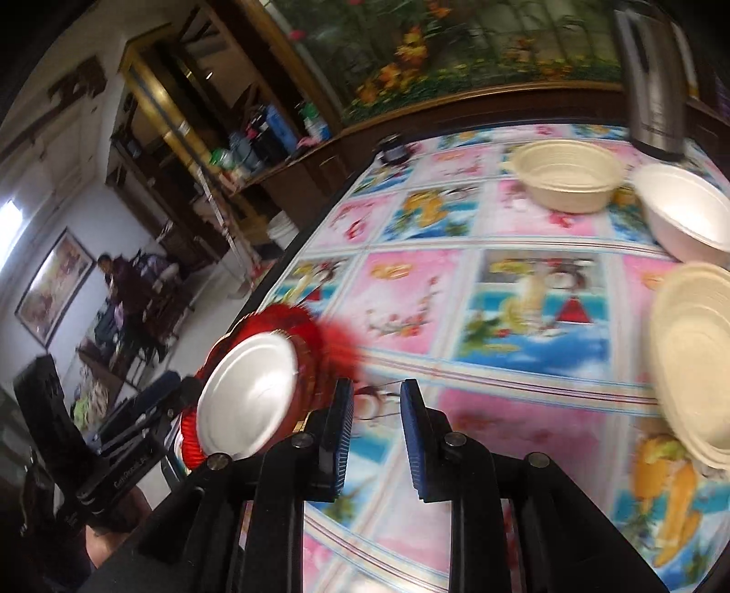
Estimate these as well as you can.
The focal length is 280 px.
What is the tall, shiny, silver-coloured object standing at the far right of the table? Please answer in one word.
Kettle

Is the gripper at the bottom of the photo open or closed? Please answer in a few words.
It is partly open.

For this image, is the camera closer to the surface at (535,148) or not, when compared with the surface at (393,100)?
Yep.

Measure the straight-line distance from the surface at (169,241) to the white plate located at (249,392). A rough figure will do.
173 inches.

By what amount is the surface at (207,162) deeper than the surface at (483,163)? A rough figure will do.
49 inches.

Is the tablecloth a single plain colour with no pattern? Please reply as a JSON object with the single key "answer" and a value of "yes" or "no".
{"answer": "no"}

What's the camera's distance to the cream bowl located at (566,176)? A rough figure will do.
11 inches.

